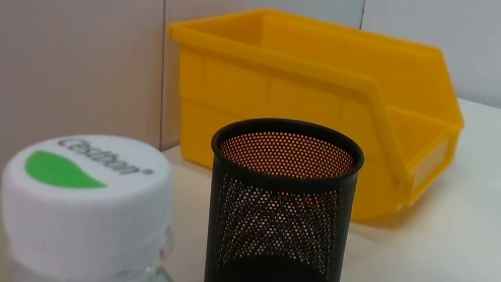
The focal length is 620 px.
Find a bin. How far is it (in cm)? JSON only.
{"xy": [335, 77], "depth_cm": 42.5}
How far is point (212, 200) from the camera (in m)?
0.332
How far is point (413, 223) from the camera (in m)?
0.482
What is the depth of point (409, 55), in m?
0.535
